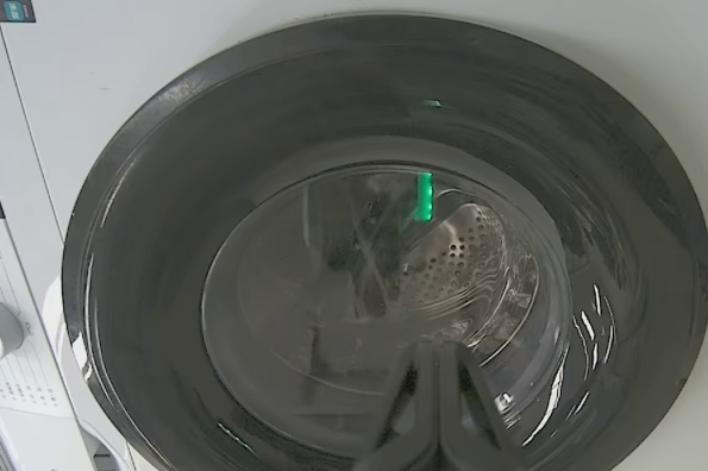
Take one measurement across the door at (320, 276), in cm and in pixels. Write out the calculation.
Real size ≈ 43.3 cm
Edge pixels: (64, 312), (703, 224)
Size in pixels = √((703 − 64)² + (312 − 224)²) = 645 px
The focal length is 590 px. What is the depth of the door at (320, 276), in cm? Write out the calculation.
Distance = focal length × real size / size in pixels = 590 × 43.3 / 645 = 39.6 cm
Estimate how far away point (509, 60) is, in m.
0.32
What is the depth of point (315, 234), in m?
0.46
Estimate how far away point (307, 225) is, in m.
0.45
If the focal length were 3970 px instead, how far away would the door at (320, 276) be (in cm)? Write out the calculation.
Distance = focal length × real size / size in pixels = 3970 × 43.3 / 645 = 266.5 cm
